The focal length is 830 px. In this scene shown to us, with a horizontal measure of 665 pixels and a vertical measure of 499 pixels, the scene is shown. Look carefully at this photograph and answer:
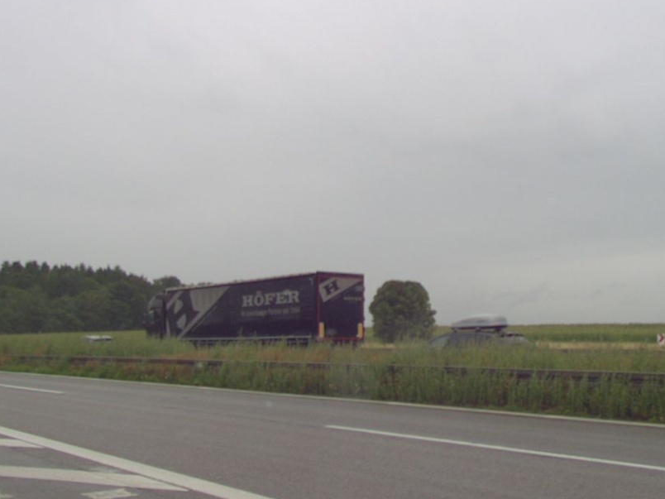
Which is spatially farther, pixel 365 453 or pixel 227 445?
pixel 227 445

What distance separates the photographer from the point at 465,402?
632 inches

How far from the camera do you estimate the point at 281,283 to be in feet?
116

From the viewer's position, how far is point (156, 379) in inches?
1055

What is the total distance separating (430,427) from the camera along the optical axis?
12.2 meters

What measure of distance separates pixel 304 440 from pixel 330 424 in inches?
85.9

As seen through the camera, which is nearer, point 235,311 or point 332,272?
point 332,272

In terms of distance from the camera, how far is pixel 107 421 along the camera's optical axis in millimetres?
14494

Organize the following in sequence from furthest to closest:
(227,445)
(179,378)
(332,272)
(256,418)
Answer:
1. (332,272)
2. (179,378)
3. (256,418)
4. (227,445)

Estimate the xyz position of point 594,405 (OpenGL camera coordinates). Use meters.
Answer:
(4.45, -2.56, -13.76)

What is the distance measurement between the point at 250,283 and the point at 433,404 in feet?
72.4

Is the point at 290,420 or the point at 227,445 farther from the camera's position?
the point at 290,420

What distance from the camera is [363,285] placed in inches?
1306

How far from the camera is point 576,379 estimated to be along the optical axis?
14.4m

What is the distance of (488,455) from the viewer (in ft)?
30.1

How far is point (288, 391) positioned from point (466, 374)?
19.1 feet

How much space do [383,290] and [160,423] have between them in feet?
66.7

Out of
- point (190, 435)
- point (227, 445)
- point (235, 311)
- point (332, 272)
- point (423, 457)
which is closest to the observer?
point (423, 457)

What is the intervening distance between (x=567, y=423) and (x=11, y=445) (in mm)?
8888

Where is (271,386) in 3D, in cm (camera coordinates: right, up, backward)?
(-159, -348, -2150)

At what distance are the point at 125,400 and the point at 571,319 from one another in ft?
36.4

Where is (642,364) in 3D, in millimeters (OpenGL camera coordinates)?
(5297, -1908, -13917)

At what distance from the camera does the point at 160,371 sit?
1041 inches
